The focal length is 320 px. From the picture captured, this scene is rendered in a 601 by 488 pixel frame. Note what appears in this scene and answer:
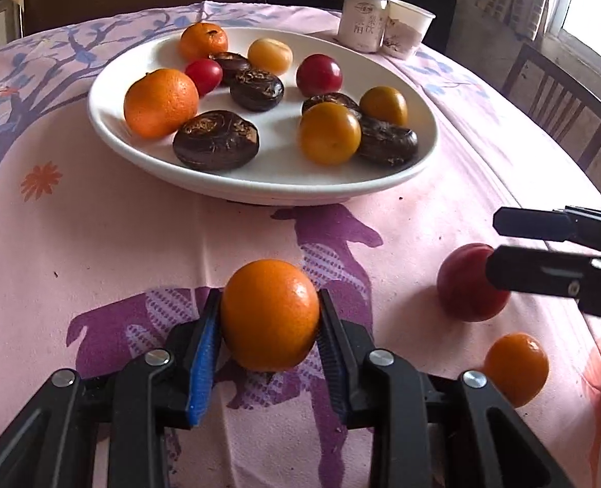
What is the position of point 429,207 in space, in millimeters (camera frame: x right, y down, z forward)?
(87, -24, 201)

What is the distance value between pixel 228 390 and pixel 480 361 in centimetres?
12.4

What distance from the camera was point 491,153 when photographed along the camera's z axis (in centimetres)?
27.0

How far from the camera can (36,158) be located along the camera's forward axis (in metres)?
0.157

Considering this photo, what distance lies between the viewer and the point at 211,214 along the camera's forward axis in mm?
160

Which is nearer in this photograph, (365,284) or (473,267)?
(473,267)

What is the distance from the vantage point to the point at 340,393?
0.077m

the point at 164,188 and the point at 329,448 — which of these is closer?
the point at 329,448

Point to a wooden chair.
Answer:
[555, 104]

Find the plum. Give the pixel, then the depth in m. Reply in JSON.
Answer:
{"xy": [467, 292], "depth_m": 0.131}

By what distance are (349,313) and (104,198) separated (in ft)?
0.473

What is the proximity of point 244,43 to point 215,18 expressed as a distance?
0.592 feet

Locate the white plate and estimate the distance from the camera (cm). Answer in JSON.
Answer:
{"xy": [375, 181], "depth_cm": 14.2}

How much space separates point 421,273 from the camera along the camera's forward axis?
0.166m

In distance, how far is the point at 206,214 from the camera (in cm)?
16.0

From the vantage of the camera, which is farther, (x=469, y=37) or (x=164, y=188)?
(x=469, y=37)

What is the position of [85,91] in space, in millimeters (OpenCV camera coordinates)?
(-190, -135, 209)

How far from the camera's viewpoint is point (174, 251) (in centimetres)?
14.4

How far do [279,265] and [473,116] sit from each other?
0.332 metres

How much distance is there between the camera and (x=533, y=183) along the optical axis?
0.838 ft
